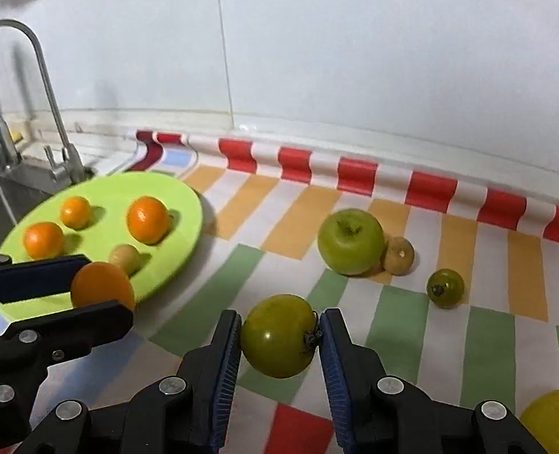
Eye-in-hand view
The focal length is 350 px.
1. Report the depth value at the cloth located at (492,346). Measure in cm. No need to be exact.
20 cm
2. am i right that the surface at (288,39) is further from camera than the green tomato located at (278,336)
Yes
3. Going by depth from the camera, is the surface at (251,225) the nearer one relative to the plate located at (184,244)?
No
4. How far off is the orange located at (101,283) from whoever took this picture in cm? No need to be exact.
14 cm
5. What is the Euclidean distance between the orange located at (101,283) and the cloth located at (492,346) in cm? No need to be exact.
24 cm
6. What distance separates the surface at (254,68) from the camera in cm? No need to be exact.
34 cm
7. How far is the surface at (478,25) from me, looking through this camera in cm? No need to be exact.
22 cm
8. Checking: how far is the surface at (114,348) from my camera right now in cm? No need to be exact.
22 cm
